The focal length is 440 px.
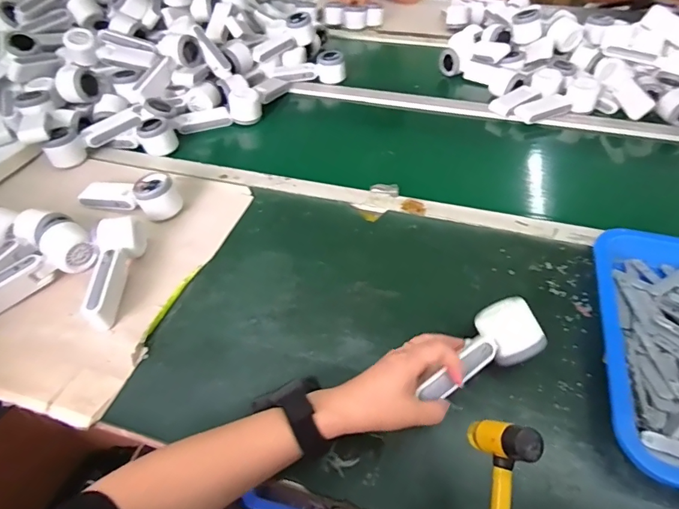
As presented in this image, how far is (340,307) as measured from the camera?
0.548 metres

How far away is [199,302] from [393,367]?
0.280m

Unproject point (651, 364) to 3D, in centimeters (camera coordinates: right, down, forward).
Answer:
(31.8, 11.2, 44.5)

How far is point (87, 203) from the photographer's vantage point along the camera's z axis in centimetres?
68.5

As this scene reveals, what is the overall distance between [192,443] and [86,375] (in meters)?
0.209

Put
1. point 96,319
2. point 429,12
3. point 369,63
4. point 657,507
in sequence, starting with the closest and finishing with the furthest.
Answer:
point 657,507
point 96,319
point 429,12
point 369,63

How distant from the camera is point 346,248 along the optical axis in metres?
0.621

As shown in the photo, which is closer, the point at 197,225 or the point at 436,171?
the point at 197,225

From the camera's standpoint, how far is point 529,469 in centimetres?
40.3

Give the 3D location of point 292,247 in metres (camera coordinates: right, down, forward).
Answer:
(-0.066, -0.010, 0.616)

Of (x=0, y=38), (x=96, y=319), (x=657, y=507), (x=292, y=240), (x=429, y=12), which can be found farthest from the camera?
(x=429, y=12)

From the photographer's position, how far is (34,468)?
2.365 feet

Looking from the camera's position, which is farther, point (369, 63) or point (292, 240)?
point (369, 63)

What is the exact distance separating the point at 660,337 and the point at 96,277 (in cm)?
64.8

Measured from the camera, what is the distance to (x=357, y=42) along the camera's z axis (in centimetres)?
121.0

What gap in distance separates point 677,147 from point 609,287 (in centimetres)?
58.2

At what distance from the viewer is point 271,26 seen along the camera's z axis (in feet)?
3.400

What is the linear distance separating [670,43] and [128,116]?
3.580 feet

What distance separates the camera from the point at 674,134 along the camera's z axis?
2.738ft

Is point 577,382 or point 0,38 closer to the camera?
point 577,382

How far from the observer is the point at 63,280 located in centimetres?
58.1

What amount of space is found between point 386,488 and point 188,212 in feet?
1.578

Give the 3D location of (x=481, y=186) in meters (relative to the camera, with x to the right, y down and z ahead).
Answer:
(0.309, -0.146, 0.950)
